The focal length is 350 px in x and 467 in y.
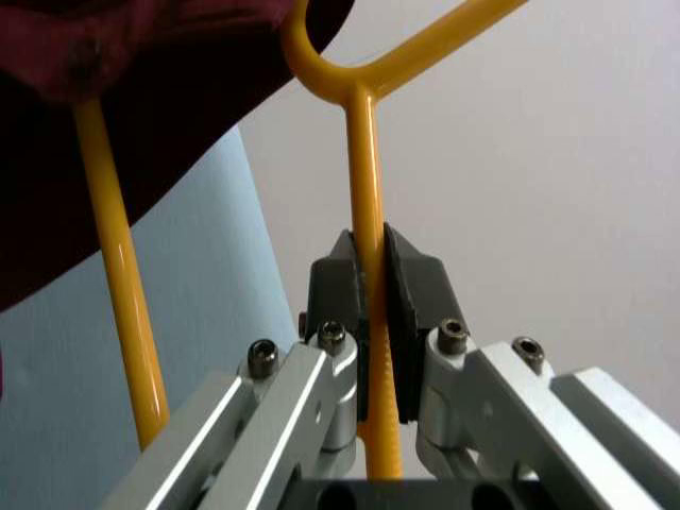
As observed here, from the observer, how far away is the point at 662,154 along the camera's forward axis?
599 mm

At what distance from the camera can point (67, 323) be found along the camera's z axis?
438 mm

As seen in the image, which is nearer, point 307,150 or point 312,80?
point 312,80

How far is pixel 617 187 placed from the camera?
59.4cm

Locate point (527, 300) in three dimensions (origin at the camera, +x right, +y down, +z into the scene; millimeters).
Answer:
(320, 55, 576)

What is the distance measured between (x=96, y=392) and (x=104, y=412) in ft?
0.073

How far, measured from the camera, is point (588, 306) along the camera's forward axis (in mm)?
578

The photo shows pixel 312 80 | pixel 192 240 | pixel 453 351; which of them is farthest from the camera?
pixel 192 240

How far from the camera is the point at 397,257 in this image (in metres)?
0.119

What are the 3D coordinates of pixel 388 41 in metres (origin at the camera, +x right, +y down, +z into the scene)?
(0.089, -0.276, 0.592)

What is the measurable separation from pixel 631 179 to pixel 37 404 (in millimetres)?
928

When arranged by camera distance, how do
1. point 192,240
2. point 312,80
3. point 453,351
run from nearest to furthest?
point 453,351, point 312,80, point 192,240

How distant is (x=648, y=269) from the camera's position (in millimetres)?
589

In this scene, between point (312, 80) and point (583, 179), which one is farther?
point (583, 179)

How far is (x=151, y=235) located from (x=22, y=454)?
24.0cm

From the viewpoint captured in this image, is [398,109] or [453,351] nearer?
[453,351]

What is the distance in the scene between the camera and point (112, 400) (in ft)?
1.402

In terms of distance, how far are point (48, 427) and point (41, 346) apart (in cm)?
7.5

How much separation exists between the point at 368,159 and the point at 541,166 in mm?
581

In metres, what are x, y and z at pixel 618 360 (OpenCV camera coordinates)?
(0.473, 0.132, 0.572)

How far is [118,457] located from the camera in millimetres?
417

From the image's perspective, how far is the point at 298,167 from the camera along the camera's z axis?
61.0cm
